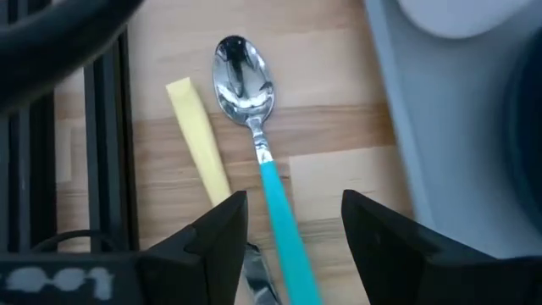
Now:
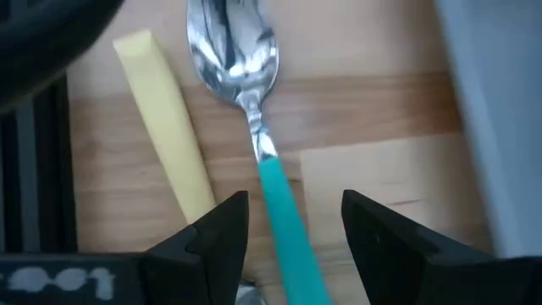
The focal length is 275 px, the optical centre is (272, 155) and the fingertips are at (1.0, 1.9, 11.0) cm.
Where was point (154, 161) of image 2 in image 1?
[190, 164]
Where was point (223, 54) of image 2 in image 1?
[237, 92]
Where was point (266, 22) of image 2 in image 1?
[267, 78]
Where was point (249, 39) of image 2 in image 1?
[255, 87]
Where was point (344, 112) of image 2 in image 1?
[319, 130]
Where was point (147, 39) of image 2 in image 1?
[188, 84]
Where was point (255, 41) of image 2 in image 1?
[258, 89]
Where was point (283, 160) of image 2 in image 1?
[277, 164]
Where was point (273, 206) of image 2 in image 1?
[270, 193]
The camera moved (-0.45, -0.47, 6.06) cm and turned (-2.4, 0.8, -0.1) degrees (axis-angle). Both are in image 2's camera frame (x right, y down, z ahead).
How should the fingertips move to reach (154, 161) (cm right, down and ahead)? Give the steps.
Match in image 1: (190, 164)
Lens distortion: small
With the camera's turn undone = (190, 164) rotated by (2.4, -0.8, 0.1) degrees = (186, 152)
Disparity in x = 186 − 154 = 32 px
Pixels from centre = 186 − 272 = -86 px
Depth = (focal length × move right − pixels from centre × move ahead) / disparity = (275 × (-0.45) − (-86) × 6.06) / 32 = (-123.75 − (-521.16)) / 32 = 397.41 / 32 = 12.4 cm
Right of the camera = (x − centre x) × depth / focal length = (154 − 272) × 12.4 / 275 = -5.3 cm
Down from the camera = (y − centre y) × depth / focal length = (161 − 155) × 12.4 / 275 = 0.3 cm
Offset = (right, down, depth) − fingertips = (-5.3, 0.3, 12.4) − (1.0, 1.9, 11.0) = (-6.3, -1.6, 1.4) cm
Would closing now pinch that exact spot? no
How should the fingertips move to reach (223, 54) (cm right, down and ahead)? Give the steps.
Match in image 1: (237, 92)
Lens distortion: small
With the camera's turn undone = (237, 92) rotated by (2.4, -0.8, 0.1) degrees = (233, 80)
Disparity in y = 80 − 54 = 26 px
Pixels from centre = 80 − 155 = -75 px
Depth = (focal length × move down − pixels from centre × move ahead) / disparity = (275 × (-0.47) − (-75) × 6.06) / 26 = (-129.25 − (-454.5)) / 26 = 325.25 / 26 = 12.5 cm
Right of the camera = (x − centre x) × depth / focal length = (223 − 272) × 12.5 / 275 = -2.2 cm
Down from the camera = (y − centre y) × depth / focal length = (54 − 155) × 12.5 / 275 = -4.6 cm
Offset = (right, down, depth) − fingertips = (-2.2, -4.6, 12.5) − (1.0, 1.9, 11.0) = (-3.2, -6.5, 1.5) cm
Would closing now pinch that exact spot? no
